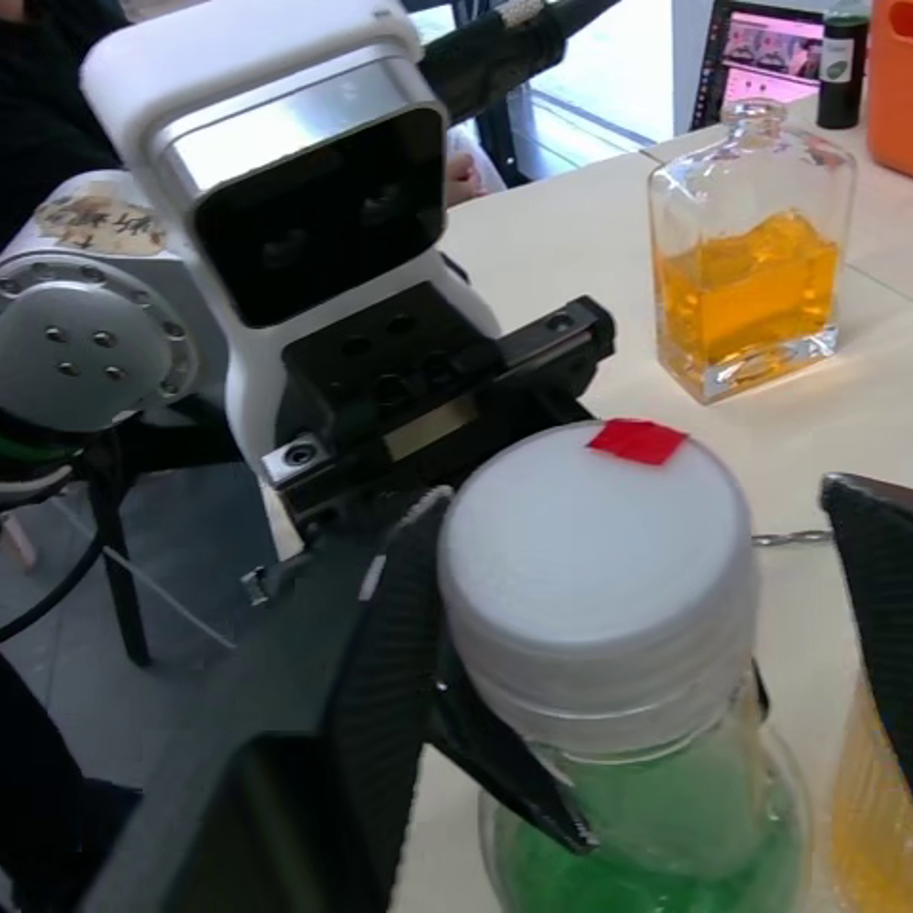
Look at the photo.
* **the square bottle depth from viewpoint:** 0.378 m.
* **estimated width of the square bottle:** 0.102 m.
* **the square bottle major axis length:** 0.147 m.
